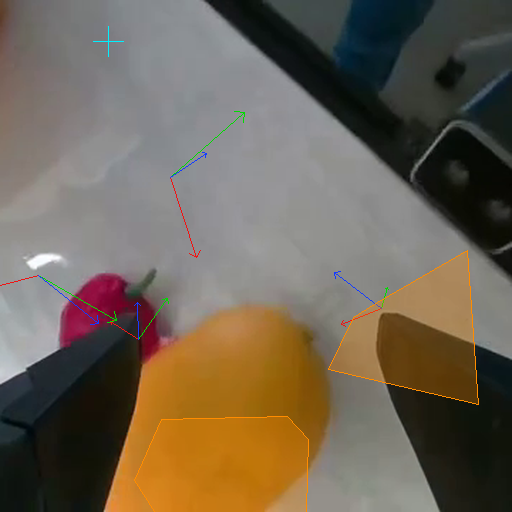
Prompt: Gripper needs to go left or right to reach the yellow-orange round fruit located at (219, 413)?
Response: Left.

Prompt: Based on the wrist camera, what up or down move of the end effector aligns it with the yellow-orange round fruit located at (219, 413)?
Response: Down: 0.026m.

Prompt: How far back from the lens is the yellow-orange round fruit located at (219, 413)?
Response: 0.124m.

